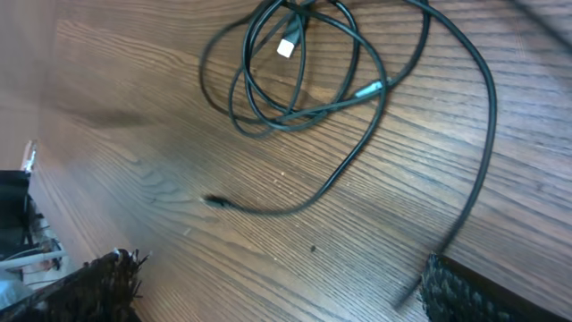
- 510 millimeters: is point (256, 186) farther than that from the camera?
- no
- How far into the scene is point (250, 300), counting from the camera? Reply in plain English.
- Point (250, 300) has a depth from the camera of 289 millimeters.
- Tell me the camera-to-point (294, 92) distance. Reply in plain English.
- The range from the camera to point (294, 92) is 258 millimeters.
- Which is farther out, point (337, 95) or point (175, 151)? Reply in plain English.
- In terms of distance to the camera, between point (337, 95) and point (175, 151) the larger belongs to point (175, 151).
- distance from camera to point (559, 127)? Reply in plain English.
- Relative to the camera, point (559, 127) sits at a depth of 162 millimeters.
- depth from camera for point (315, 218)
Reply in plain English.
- Seen from the camera, point (315, 218) lies at a depth of 250 millimeters.
